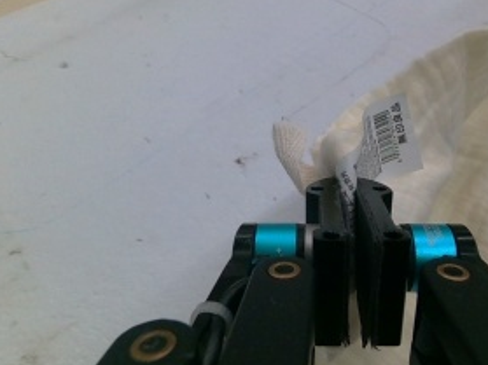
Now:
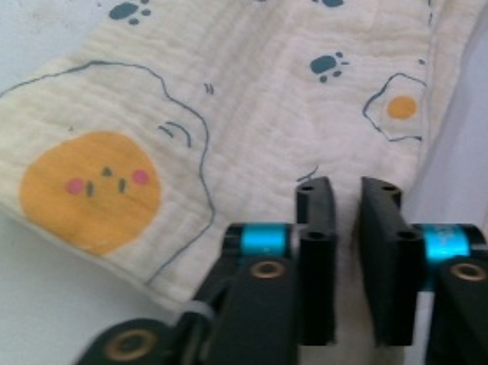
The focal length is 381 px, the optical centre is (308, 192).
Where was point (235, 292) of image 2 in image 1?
on the gripper
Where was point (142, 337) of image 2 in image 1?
on the gripper
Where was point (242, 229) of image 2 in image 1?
on the gripper
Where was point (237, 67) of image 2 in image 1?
out of view
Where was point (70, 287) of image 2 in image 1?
out of view
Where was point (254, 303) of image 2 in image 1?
on the gripper
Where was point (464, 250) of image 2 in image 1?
on the gripper
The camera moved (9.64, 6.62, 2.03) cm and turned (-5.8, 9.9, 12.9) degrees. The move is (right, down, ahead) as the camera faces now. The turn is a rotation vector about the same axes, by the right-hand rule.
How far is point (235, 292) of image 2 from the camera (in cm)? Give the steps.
In image 1: it moves with the camera, so can't triangulate
Depth ≈ 6.1 cm
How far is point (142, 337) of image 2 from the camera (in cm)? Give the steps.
In image 1: it moves with the camera, so can't triangulate
Depth ≈ 5.6 cm
